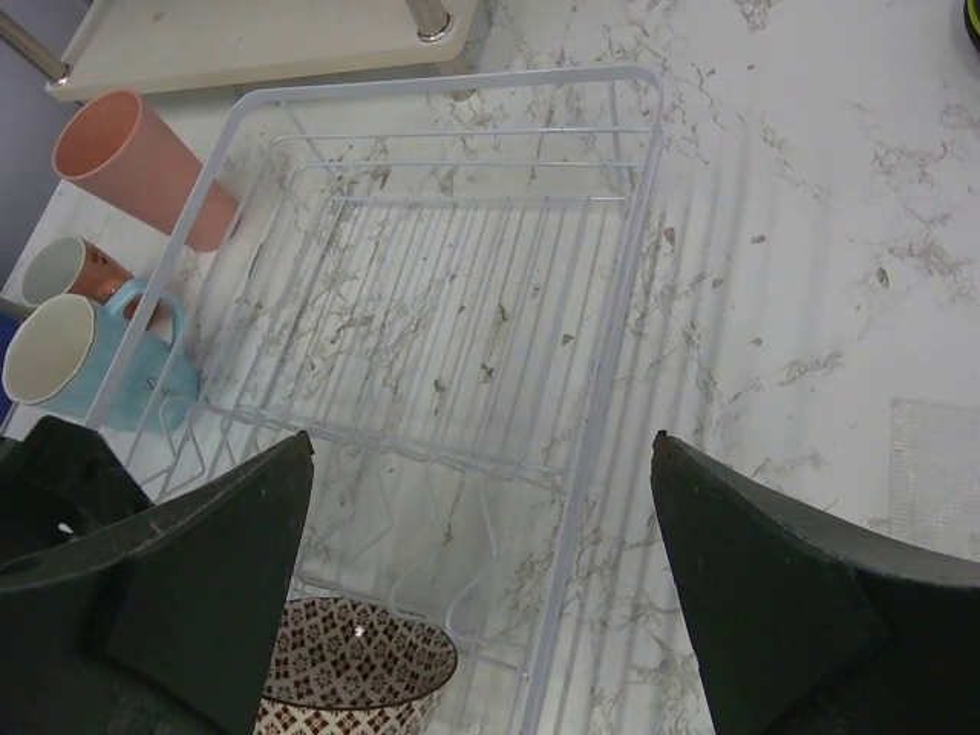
Input: quick one: does the light blue cup at (63, 351) move right or left to get to the dish rack at (409, 299)?
Output: right
Input: Consider the dish rack at (409, 299). Is the pink cup at (138, 141) to its right or its left in the image?
Output: left
Input: Considering only the vertical axis of the image, is the pink cup at (138, 141) down or up from the dish rack at (409, 299)?
Output: up
Input: To head to the light blue cup at (63, 351), should the pink cup at (138, 141) move down or up in the image?
Output: down
